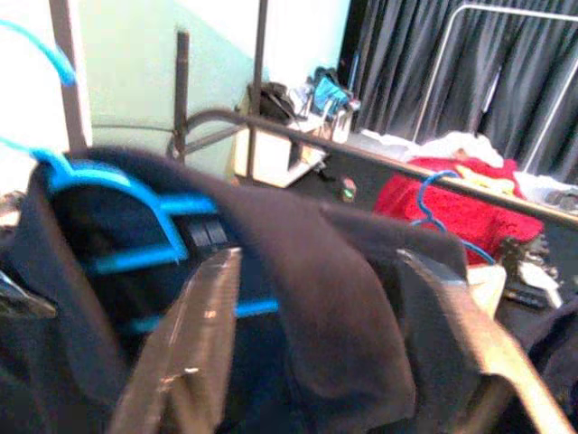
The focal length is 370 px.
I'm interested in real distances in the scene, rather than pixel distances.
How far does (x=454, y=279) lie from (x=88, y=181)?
0.493ft

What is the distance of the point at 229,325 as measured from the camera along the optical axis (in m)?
0.080

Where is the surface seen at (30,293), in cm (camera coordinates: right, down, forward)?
(-11.5, 3.8, 16.3)

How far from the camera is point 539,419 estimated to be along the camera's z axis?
5.7 cm

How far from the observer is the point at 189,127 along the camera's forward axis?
2.497ft

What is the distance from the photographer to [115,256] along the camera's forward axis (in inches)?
5.83

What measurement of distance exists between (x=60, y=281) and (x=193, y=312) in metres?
0.098

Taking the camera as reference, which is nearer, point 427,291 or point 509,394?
point 509,394

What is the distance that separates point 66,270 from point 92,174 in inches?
1.72

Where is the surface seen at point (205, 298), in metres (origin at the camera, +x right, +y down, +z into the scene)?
(-0.017, 0.019, 0.077)

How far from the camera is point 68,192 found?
15.5cm

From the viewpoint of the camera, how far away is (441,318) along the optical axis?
74 millimetres

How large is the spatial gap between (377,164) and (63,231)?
507 mm

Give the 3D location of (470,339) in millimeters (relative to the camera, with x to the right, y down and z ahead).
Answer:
(34, 24, 67)

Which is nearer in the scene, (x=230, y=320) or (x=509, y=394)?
(x=509, y=394)

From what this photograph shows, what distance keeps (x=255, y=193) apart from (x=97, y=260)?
74mm

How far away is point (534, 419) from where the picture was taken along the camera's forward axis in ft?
0.185

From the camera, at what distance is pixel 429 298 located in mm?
80

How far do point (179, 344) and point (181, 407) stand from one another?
1.1 centimetres

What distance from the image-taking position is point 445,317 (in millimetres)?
73
